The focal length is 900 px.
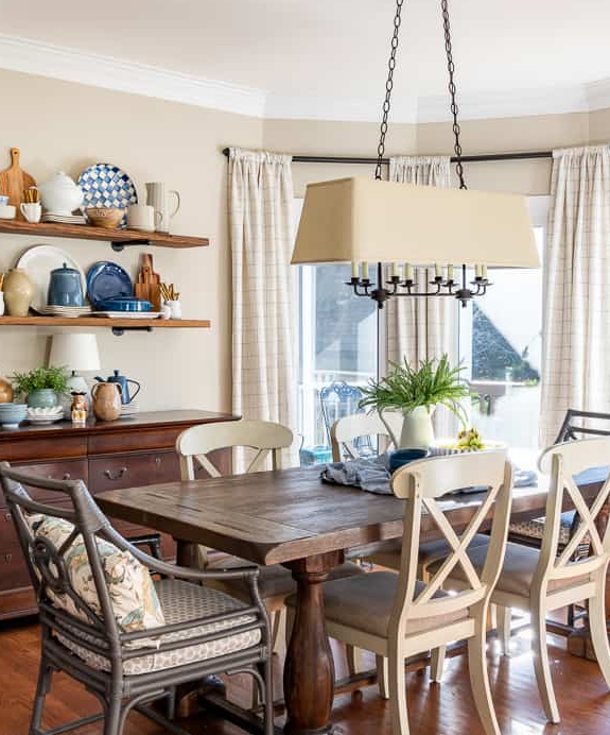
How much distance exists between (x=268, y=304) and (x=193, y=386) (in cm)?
66

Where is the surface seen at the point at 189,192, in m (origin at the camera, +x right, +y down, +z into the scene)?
(-0.67, -1.00, 5.18)

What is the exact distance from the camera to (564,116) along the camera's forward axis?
535 cm

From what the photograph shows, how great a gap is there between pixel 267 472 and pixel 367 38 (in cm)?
226

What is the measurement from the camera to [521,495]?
10.4ft

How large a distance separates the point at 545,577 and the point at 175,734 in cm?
132

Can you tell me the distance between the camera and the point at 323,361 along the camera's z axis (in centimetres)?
577

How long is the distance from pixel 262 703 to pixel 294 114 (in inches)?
146

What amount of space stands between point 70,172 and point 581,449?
3007mm

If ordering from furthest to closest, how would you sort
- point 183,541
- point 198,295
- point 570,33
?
point 198,295
point 570,33
point 183,541

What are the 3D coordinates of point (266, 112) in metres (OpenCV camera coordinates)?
(-0.23, -1.55, 5.46)

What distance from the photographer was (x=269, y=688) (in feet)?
8.47

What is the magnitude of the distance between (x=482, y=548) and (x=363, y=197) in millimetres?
1435

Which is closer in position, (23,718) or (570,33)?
(23,718)

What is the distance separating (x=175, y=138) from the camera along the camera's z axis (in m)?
5.11

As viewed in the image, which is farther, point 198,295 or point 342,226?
point 198,295

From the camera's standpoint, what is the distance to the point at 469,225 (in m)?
3.10

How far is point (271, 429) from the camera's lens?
380 centimetres

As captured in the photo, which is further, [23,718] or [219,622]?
[23,718]

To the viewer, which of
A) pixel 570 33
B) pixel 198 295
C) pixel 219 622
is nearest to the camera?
pixel 219 622

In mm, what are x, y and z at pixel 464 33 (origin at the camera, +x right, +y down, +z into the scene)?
(765, -1606, 4352)

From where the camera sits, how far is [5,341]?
447cm

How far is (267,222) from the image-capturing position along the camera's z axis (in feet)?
17.6
